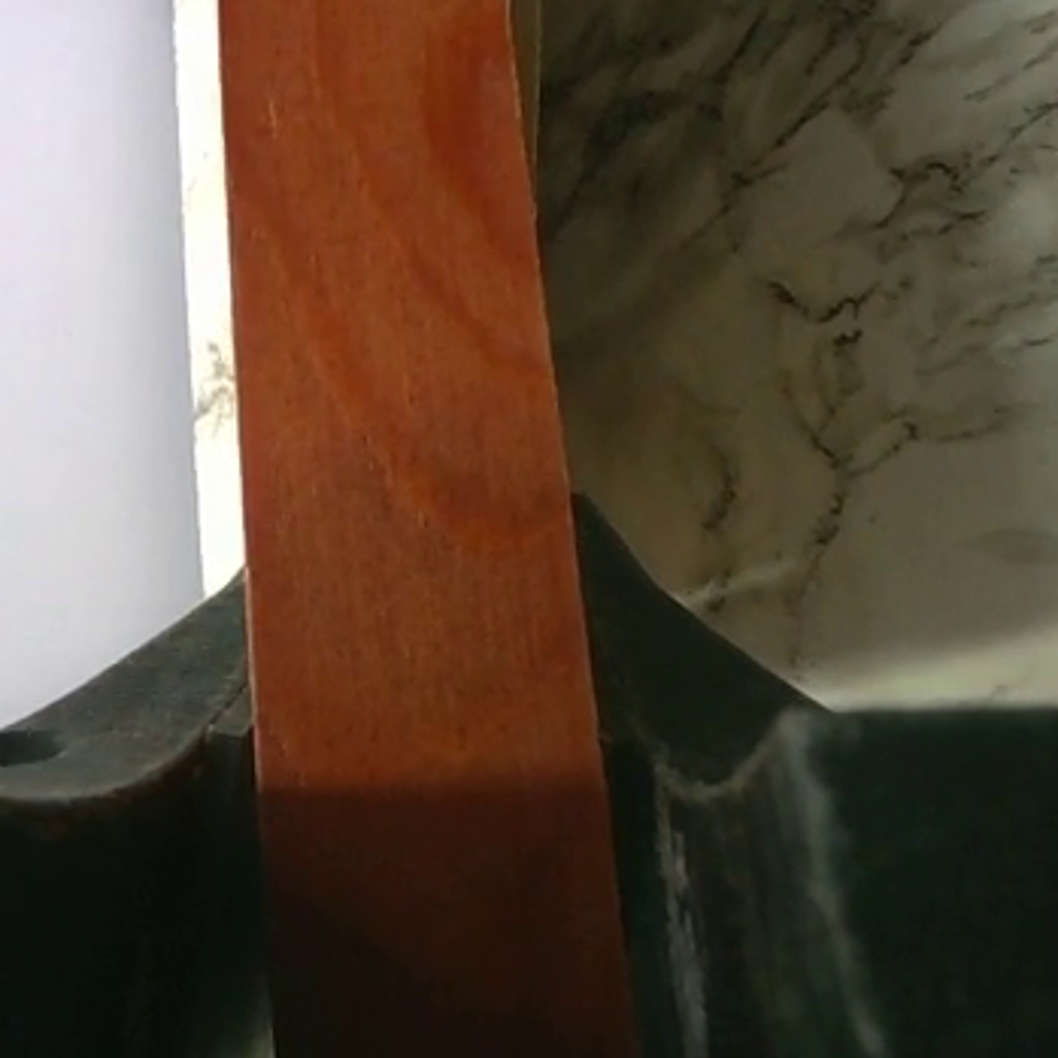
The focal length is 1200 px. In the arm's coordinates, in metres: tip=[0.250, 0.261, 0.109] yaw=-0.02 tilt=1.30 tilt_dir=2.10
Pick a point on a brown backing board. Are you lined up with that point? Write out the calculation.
Brown backing board: pixel (444, 935)
Spot straight below the gripper: (1010, 507)
Offset right in the picture ≈ 0.064 m, ignoring height (the point only appears left of the landing spot because of the viewpoint)
Offset up in the picture ≈ -0.024 m
Picture right, in the arm's axes = (cos(yaw), sin(yaw)) = (cos(-0.02), sin(-0.02)) = (1.000, -0.020)
Picture up, in the arm's axes = (-sin(yaw), cos(yaw)) = (0.020, 1.000)
Move = offset right · picture right + offset up · picture up = 0.064 · (1.000, -0.020) + (-0.024) · (0.020, 1.000) = (0.064, -0.025) m
Goal = tip + move = (0.250, 0.261) + (0.064, -0.025) = (0.314, 0.236) m
Length of the move = √(0.064² + (-0.025)²) = 0.069 m
Lined up (within 0.02 m)? 0.069 ≥ 0.02, so no
